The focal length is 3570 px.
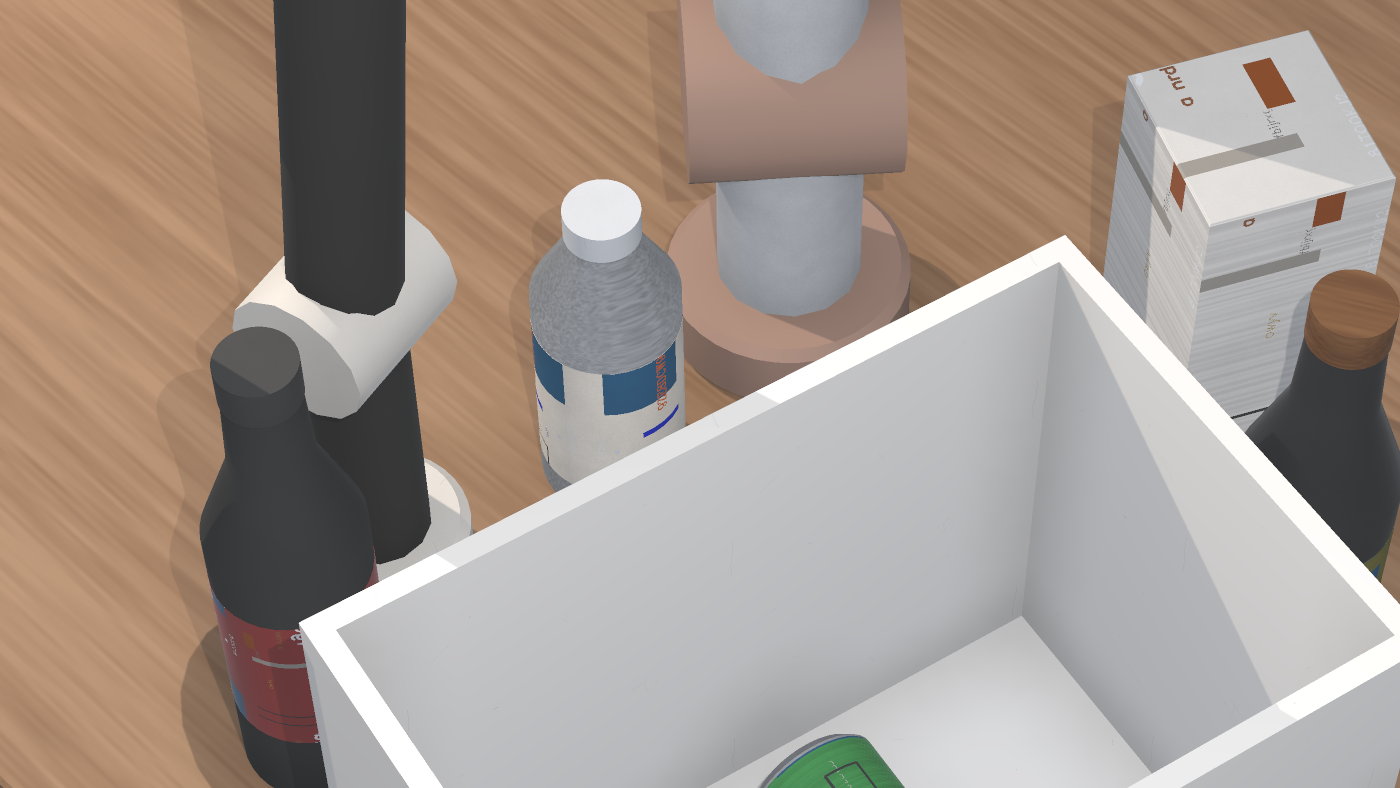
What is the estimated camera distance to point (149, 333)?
149.3 cm

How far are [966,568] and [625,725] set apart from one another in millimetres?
151

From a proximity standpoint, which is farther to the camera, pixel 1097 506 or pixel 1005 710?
pixel 1005 710

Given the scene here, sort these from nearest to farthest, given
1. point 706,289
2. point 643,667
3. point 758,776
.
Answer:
point 643,667 → point 758,776 → point 706,289

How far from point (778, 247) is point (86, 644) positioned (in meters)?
0.31

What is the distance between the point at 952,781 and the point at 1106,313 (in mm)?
228

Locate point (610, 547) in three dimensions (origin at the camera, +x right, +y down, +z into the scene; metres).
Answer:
(-0.030, 0.051, 1.194)

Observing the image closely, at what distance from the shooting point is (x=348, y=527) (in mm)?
1248

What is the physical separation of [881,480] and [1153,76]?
18.0 centimetres

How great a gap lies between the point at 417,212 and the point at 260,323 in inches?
10.81

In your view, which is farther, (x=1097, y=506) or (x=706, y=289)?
(x=706, y=289)

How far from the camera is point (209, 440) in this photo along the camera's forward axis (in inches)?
57.42

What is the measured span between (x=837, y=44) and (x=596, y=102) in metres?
0.25

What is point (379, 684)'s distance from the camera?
1173 millimetres

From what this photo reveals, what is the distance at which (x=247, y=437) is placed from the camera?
1199 millimetres

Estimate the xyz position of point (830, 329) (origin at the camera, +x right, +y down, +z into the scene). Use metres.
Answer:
(0.053, -0.026, 1.445)

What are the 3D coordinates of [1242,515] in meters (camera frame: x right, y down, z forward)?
(0.181, 0.040, 1.188)

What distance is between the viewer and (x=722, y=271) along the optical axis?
1456 millimetres

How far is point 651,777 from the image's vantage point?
1.32 m

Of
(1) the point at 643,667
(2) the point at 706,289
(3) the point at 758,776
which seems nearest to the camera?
(1) the point at 643,667

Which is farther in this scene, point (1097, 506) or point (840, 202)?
point (840, 202)

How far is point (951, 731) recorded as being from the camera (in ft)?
4.48

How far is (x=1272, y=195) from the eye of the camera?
1.26 metres
